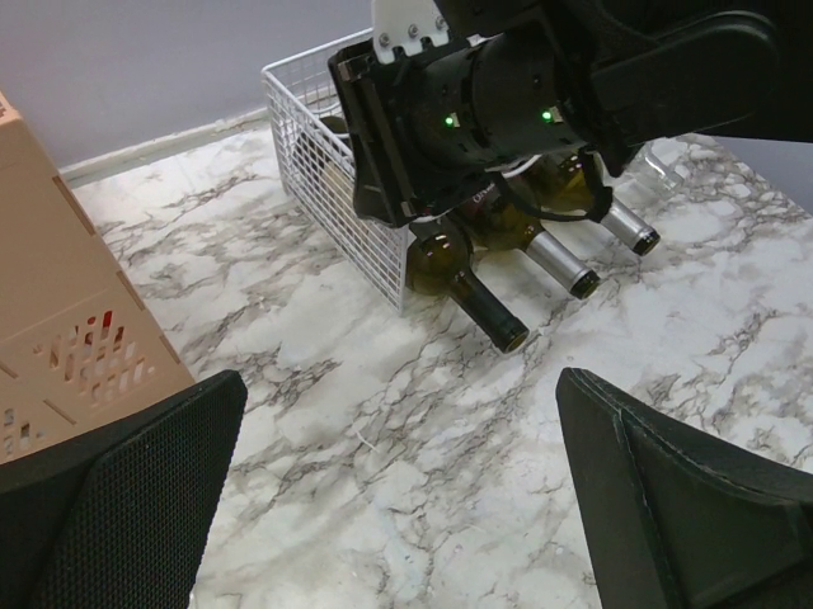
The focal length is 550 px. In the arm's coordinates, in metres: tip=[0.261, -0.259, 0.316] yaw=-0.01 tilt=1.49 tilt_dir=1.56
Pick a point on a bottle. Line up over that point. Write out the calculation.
Bottle: pixel (442, 275)
Spot straight below the gripper: (382, 578)
Offset right in the image ≈ 0.041 m
Offset up in the image ≈ 0.226 m
Image right, in the arm's axes = (cos(yaw), sin(yaw)) = (cos(-0.01), sin(-0.01)) = (1.000, -0.010)
Image up, in the arm's axes = (-sin(yaw), cos(yaw)) = (0.010, 1.000)
Move = offset right × image right + offset up × image up = 0.041 × (1.000, -0.010) + 0.226 × (0.010, 1.000) = (0.043, 0.226) m
New position = tip + move = (0.261, -0.259) + (0.043, 0.226) = (0.304, -0.033) m
Distance to move = √(0.043² + 0.226²) = 0.230 m
Lined up before moving (within 0.02 m)? 0.230 ≥ 0.02, so no
